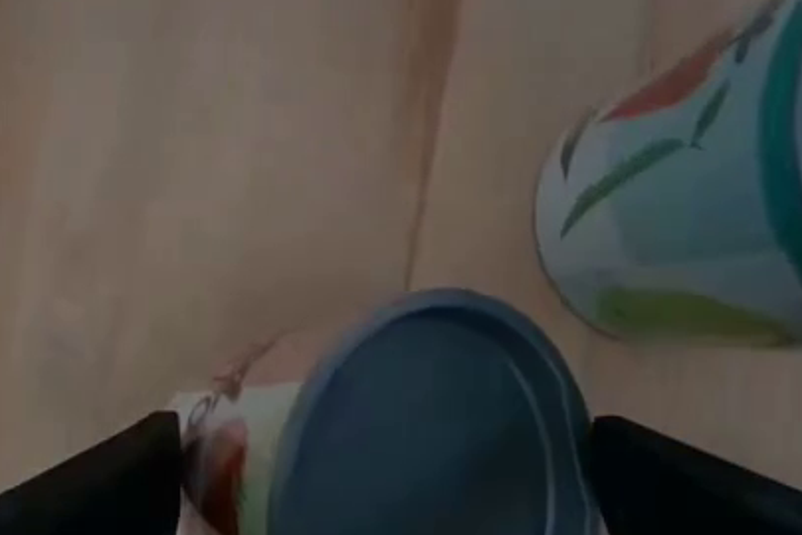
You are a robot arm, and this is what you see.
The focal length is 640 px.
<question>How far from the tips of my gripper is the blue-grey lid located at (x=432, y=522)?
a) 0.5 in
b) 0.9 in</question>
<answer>a</answer>
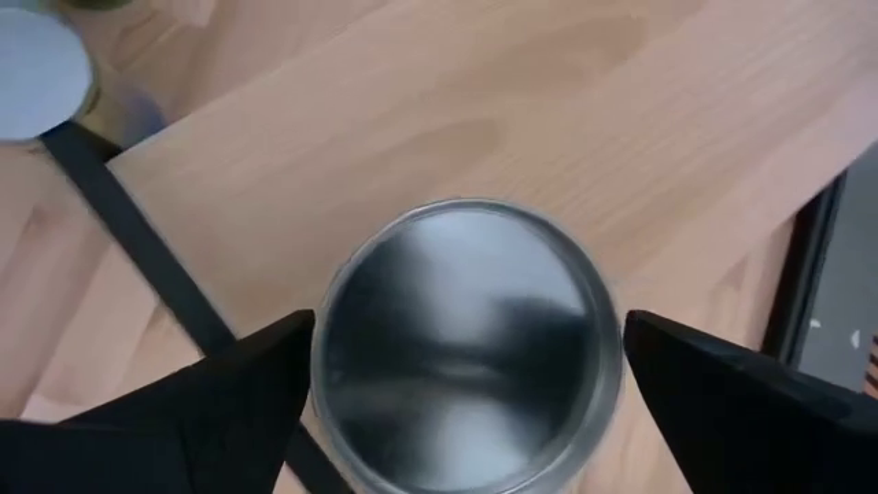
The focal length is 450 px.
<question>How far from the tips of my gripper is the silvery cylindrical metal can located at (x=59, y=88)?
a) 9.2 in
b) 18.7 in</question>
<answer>a</answer>
